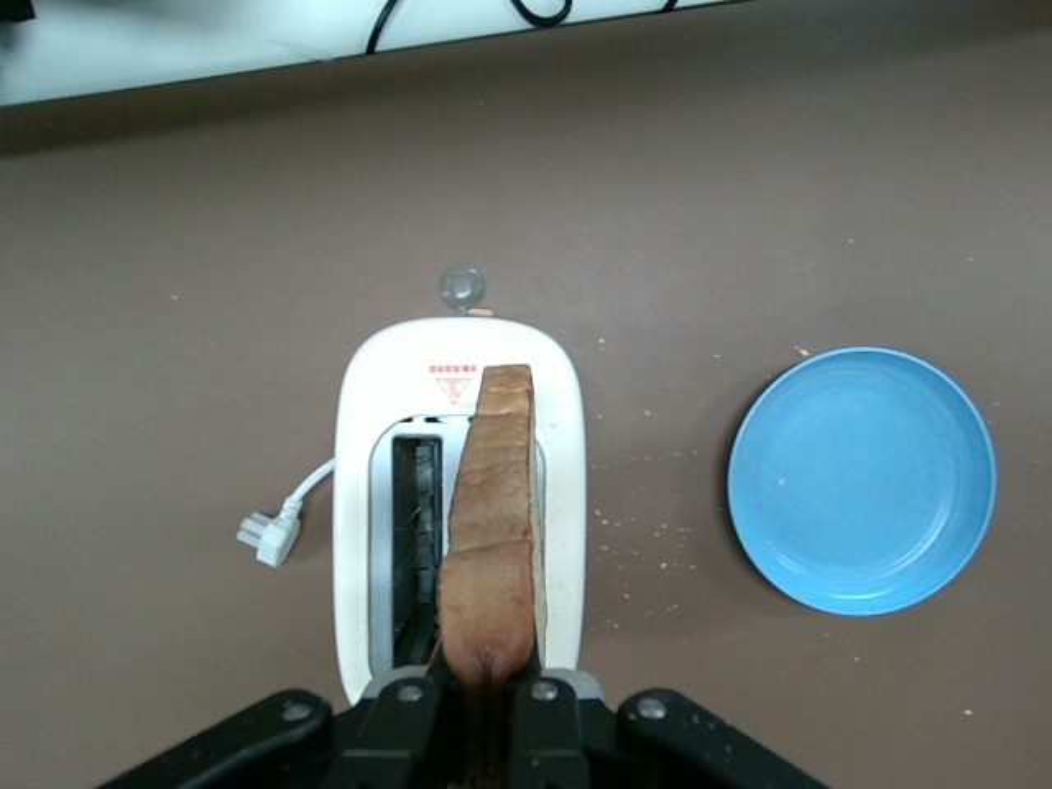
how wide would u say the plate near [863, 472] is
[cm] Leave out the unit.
19.6
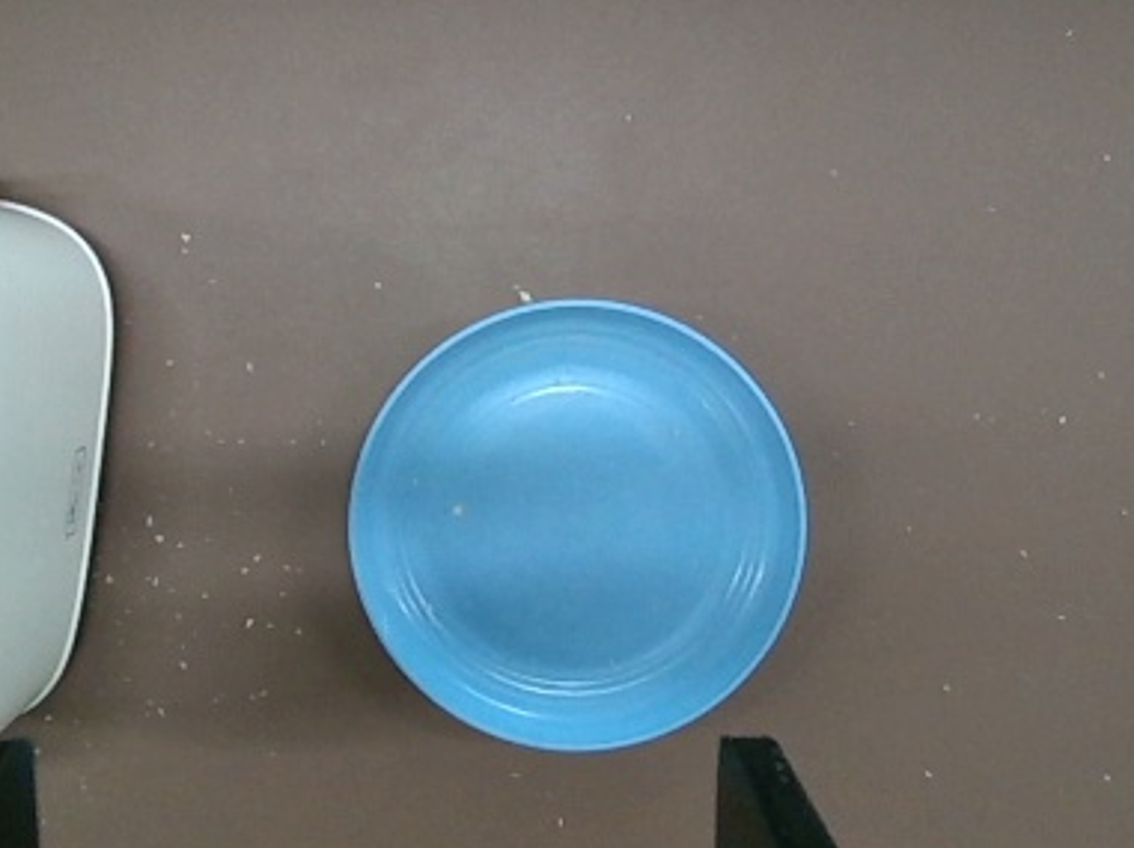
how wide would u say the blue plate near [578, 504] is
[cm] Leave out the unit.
19.8
